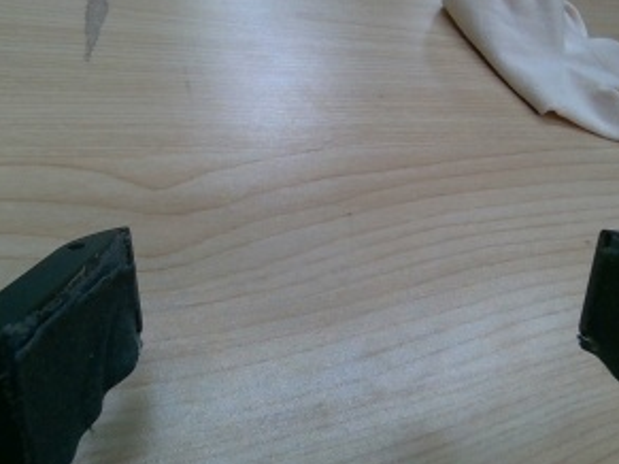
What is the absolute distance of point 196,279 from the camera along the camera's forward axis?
0.124 metres

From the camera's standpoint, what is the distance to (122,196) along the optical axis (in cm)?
13.5

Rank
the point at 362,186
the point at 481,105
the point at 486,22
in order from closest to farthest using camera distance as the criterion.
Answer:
1. the point at 362,186
2. the point at 481,105
3. the point at 486,22

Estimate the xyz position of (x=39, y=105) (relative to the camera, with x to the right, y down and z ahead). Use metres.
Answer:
(-0.088, -0.041, 0.151)

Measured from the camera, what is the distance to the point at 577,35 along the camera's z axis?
0.240 metres

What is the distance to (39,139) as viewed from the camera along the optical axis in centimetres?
14.2

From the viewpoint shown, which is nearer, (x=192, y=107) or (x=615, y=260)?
(x=615, y=260)

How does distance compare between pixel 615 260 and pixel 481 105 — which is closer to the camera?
pixel 615 260

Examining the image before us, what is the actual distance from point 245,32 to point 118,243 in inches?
5.89

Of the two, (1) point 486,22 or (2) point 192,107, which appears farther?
(1) point 486,22

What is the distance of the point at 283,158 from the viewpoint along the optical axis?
15.9 cm

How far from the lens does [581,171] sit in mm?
190

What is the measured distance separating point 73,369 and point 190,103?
0.392 feet

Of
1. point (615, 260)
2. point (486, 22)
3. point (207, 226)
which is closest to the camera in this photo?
point (615, 260)

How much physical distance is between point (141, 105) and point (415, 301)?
0.113 meters

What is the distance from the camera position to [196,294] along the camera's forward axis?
0.398 ft

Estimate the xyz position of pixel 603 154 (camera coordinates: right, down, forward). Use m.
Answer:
(0.129, -0.034, 0.201)

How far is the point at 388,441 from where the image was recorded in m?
0.108

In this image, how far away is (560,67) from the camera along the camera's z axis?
0.223m

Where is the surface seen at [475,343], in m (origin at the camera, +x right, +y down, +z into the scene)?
(0.047, 0.032, 0.129)

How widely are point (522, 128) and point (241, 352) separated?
0.158m

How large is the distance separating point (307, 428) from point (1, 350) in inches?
2.77
